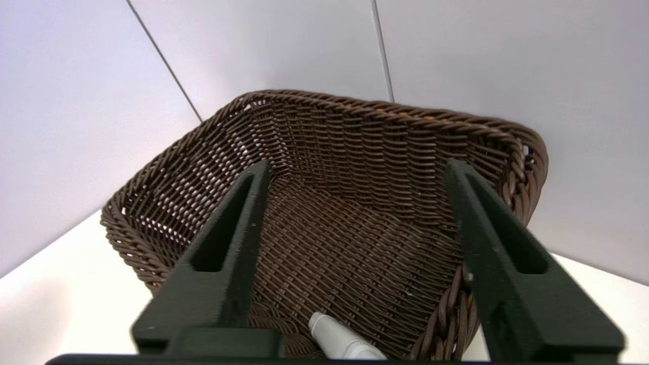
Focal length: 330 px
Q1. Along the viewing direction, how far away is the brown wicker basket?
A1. 0.295 meters

